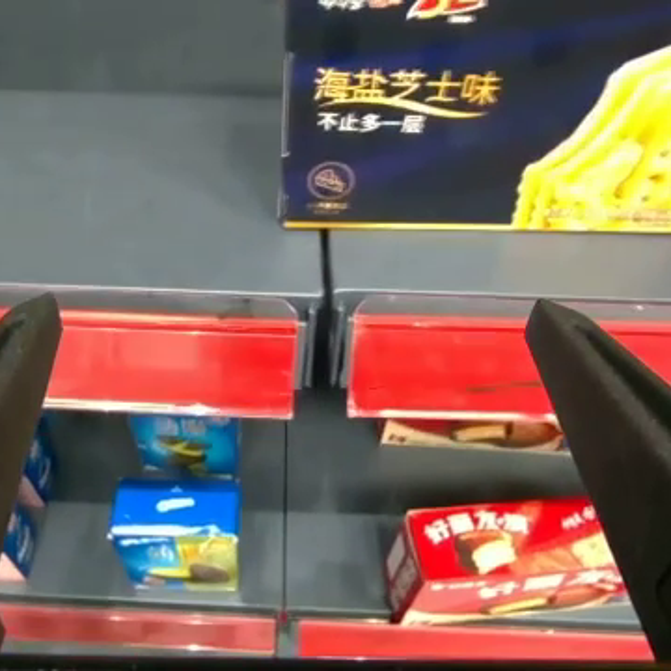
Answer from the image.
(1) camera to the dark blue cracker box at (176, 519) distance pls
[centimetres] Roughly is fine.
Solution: Roughly 45 cm from the viewpoint.
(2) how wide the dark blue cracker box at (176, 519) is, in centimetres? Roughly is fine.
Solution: About 9 cm.
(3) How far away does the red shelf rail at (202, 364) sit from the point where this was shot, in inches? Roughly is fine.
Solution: About 9 in.
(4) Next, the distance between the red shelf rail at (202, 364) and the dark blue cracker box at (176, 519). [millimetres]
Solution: Looks like 259 mm.
